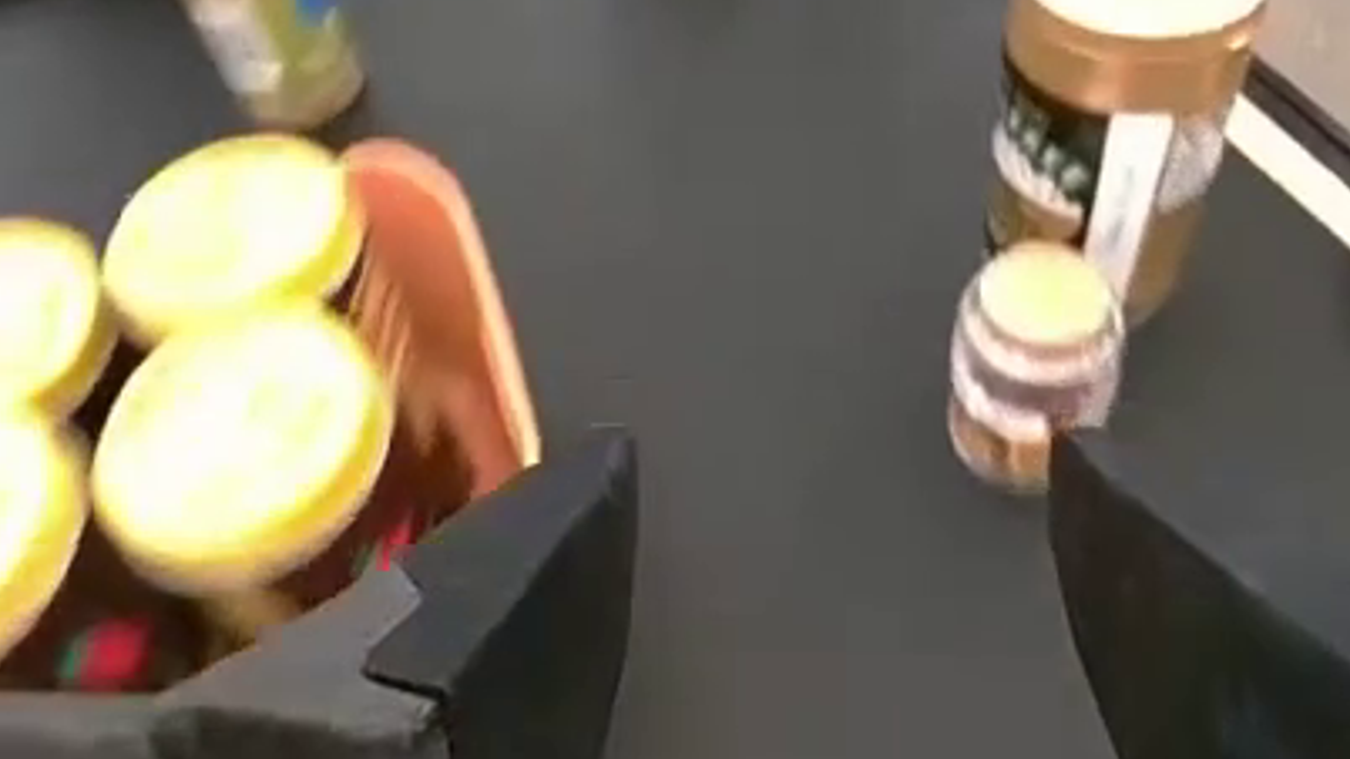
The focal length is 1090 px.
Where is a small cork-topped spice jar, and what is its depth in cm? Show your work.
Pixel: (243, 451)
Edge pixels: (127, 561), (380, 372)
Size in pixels = sqrt((380 - 127)^2 + (561 - 372)^2) = 316 px
True size ≈ 5.2 cm
Depth = focal length * true size / size in pixels = 1090 * 5.2 / 316 = 17.9 cm
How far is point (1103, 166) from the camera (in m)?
0.266
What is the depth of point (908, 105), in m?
0.393
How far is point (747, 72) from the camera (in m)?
0.414
